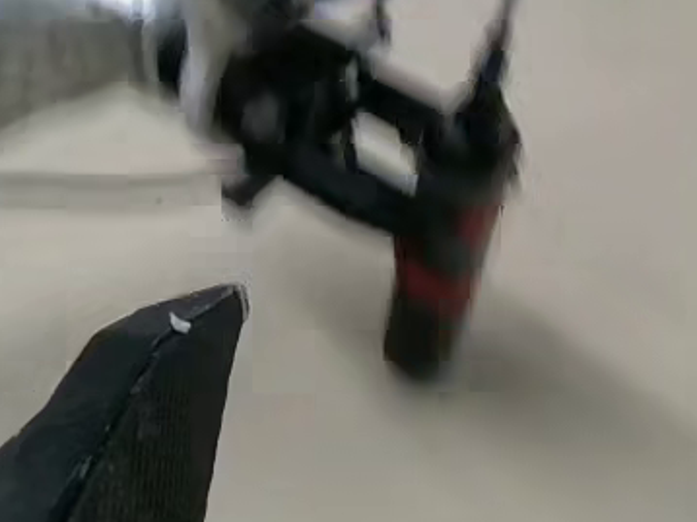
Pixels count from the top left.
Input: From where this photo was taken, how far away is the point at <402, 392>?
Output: Around 0.334 meters.
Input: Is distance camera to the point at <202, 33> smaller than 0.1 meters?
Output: No.
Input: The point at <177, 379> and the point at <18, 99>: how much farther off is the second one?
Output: Around 0.205 meters.
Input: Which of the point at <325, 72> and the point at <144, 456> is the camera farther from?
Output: The point at <325, 72>.
